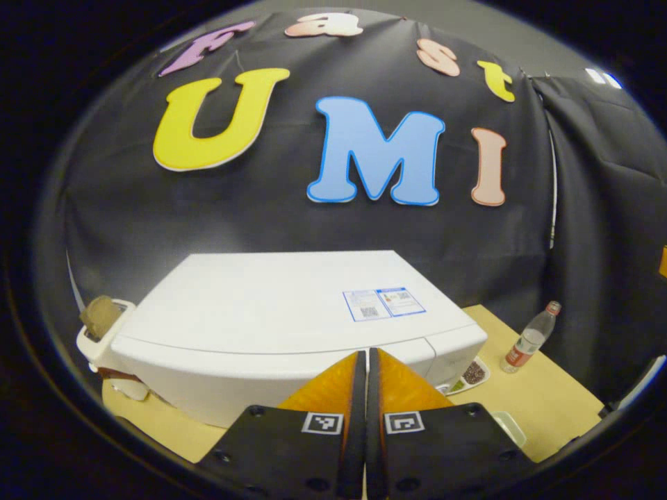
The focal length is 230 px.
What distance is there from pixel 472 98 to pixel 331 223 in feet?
2.202

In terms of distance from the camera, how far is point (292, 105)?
0.405 metres

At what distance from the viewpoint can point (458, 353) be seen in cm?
17.4

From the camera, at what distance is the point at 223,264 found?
33.8cm

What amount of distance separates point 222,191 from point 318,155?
0.229 meters

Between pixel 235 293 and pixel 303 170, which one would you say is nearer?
pixel 235 293

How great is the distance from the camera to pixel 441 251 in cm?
58.4

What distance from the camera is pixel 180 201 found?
0.398 metres

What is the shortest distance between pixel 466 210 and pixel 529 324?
0.409 meters

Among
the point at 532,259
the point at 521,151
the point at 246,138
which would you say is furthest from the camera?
the point at 532,259

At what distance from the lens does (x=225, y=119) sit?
37.6 cm

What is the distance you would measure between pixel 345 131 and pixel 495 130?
542 mm

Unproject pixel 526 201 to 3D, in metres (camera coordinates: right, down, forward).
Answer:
(0.712, -0.219, 0.583)

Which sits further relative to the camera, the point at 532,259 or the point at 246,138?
the point at 532,259

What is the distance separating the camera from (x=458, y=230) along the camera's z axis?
575 mm

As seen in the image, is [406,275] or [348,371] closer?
[348,371]

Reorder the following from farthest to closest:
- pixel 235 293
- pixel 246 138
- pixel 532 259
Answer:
pixel 532 259
pixel 246 138
pixel 235 293

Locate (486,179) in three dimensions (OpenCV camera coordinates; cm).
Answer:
(47.6, -26.4, 55.1)

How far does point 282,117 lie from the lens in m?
0.411

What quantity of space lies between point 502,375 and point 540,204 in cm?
76.9

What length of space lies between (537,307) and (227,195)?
1248 millimetres

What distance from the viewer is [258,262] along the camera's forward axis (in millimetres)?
348

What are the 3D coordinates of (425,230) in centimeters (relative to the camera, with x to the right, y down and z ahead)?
(24.7, -6.2, 56.1)
